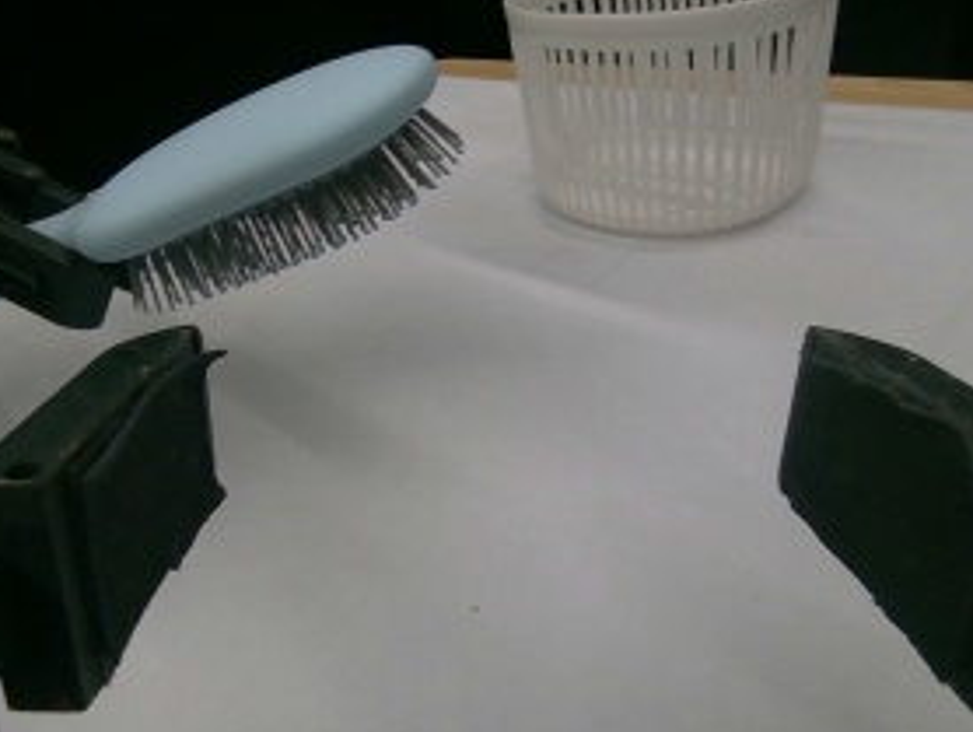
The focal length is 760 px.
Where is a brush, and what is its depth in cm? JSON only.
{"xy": [306, 166], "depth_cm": 20.7}
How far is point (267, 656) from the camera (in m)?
0.194
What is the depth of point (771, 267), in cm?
29.1
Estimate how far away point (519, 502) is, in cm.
22.0
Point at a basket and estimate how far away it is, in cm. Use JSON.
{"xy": [670, 43], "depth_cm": 27.0}
